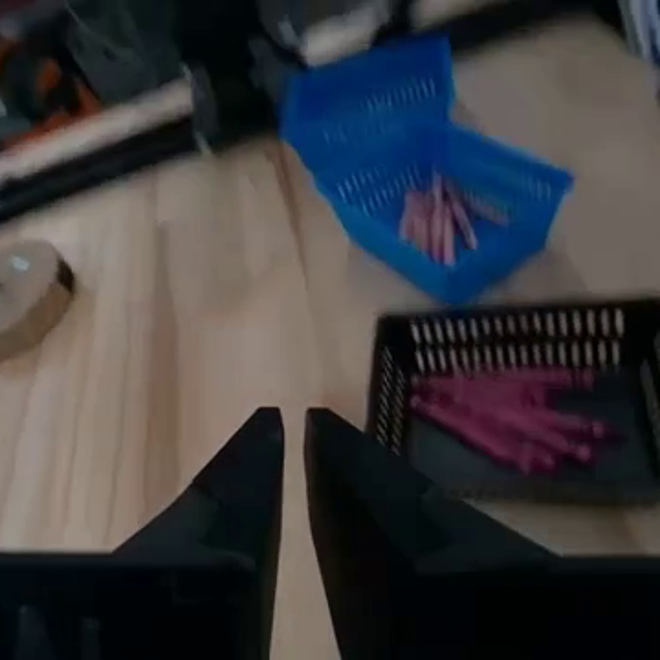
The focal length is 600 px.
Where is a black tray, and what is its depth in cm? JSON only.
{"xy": [616, 338], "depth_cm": 33.8}
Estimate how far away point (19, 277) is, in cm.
58.6
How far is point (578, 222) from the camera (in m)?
0.430
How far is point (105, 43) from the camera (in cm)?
291.8
